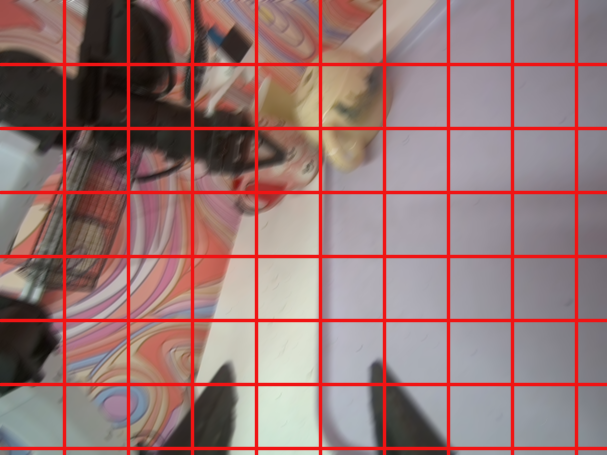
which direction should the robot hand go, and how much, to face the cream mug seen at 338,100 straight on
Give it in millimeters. right by 46 mm / up by 76 mm
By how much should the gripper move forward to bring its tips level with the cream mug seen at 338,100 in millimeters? about 231 mm
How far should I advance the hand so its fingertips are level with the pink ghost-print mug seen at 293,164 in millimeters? about 312 mm
